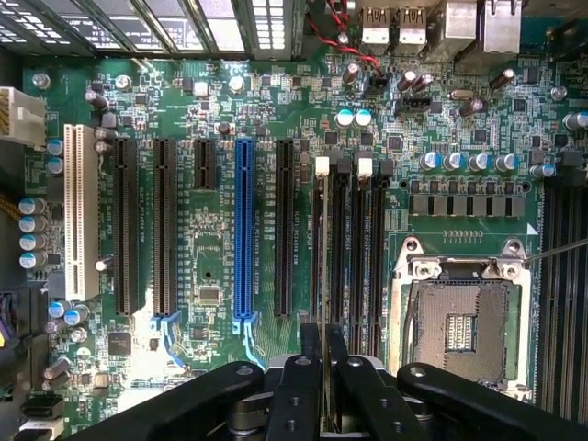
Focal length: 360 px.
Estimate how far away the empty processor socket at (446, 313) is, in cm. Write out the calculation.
Real size ≈ 7.6 cm
Edges: (392, 312), (529, 316)
Apparent size = √((529 - 392)² + (316 - 312)²) = 137 px
Distance from the camera = focal length · real size / apparent size = 360 · 7.6 / 137 = 20.0 cm
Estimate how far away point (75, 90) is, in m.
0.186
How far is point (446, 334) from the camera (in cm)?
19.3
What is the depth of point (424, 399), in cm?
9.4
